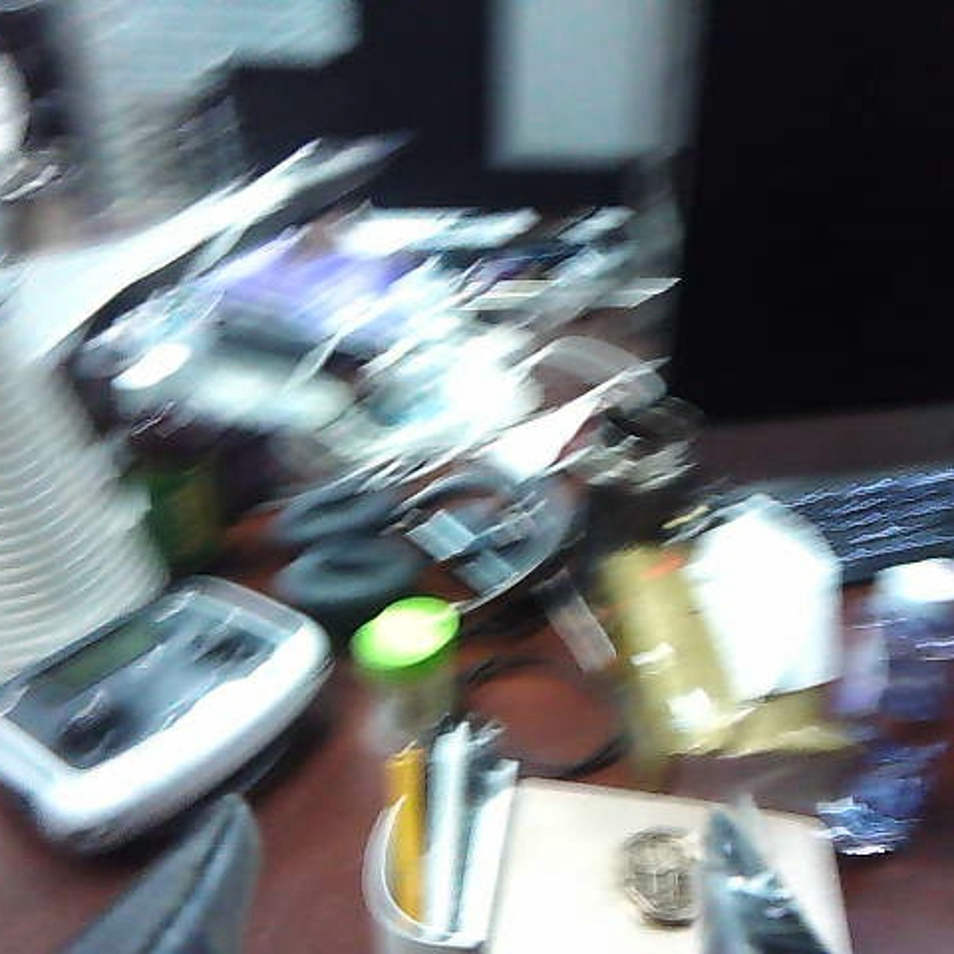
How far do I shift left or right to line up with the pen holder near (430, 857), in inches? Maybe 2.0 inches to the left.
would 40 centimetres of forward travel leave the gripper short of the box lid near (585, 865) no
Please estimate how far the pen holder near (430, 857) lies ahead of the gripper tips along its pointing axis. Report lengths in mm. 188 millimetres along the approach axis.
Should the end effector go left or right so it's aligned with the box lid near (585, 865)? My answer: right.
